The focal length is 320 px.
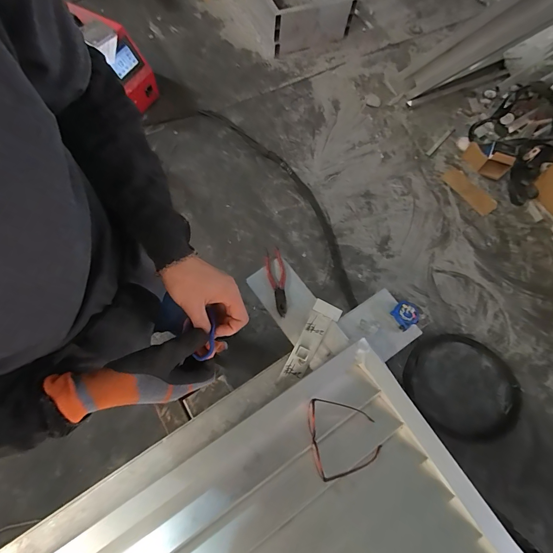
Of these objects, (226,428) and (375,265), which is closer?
(226,428)

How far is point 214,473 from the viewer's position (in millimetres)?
644

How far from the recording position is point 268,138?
178.7cm

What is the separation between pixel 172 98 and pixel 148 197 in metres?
1.864

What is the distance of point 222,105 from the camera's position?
1838 mm

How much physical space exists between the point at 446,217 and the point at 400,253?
0.325 metres

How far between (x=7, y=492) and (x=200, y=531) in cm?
107.3

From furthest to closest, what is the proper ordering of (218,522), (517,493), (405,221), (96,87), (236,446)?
(405,221), (517,493), (236,446), (218,522), (96,87)

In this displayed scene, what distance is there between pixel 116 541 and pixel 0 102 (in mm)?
711

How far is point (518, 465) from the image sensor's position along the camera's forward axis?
1.246 m

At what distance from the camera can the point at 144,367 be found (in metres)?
0.380

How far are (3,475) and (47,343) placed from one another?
1.299 meters

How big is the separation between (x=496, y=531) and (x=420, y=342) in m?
0.860

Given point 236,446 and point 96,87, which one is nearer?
point 96,87

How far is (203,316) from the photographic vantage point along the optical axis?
1.360ft

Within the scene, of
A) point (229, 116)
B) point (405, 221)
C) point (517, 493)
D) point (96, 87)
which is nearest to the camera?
point (96, 87)

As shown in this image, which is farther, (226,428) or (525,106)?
(525,106)

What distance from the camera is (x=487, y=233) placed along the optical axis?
161.1cm

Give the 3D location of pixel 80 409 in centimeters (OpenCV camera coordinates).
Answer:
(-21.9, 14.9, 35.3)

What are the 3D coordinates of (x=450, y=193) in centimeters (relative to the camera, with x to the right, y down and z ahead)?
(92.1, -44.0, 167.5)

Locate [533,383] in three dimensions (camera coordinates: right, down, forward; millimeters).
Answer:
(1114, 464, 1369)

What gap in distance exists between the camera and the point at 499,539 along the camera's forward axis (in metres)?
0.585

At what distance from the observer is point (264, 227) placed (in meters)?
1.589
